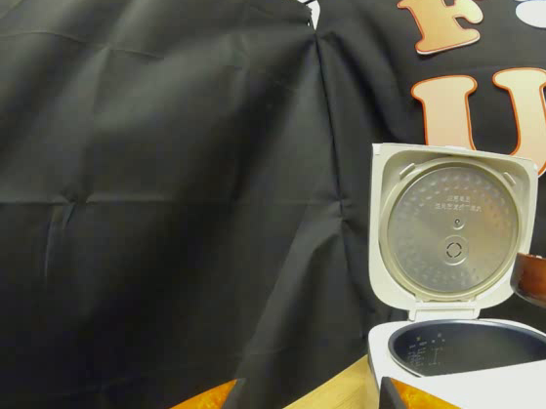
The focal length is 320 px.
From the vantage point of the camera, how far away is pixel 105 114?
21.29 inches

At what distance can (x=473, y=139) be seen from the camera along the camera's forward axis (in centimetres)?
57.3

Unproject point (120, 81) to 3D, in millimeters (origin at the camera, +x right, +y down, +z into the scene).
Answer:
(-329, -309, 568)

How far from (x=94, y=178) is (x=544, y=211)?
860 millimetres

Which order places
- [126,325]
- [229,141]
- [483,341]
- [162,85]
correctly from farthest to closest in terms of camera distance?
[229,141] → [162,85] → [126,325] → [483,341]

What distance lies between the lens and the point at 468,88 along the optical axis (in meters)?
0.577

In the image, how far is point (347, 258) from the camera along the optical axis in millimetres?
809

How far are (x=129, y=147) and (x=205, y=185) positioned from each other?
0.626 feet

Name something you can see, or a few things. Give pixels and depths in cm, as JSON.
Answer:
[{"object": "dark inner pot", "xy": [469, 347], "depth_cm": 33.0}]

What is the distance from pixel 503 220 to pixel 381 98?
0.611 m

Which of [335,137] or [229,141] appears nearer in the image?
[229,141]

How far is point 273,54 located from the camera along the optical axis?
2.883 feet

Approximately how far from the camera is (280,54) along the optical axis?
0.901m

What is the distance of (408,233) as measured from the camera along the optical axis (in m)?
0.384

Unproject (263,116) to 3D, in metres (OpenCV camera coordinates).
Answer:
(-0.030, -0.265, 0.800)

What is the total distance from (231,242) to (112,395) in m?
0.464

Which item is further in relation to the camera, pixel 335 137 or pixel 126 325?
pixel 335 137

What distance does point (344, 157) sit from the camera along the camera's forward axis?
0.876 m
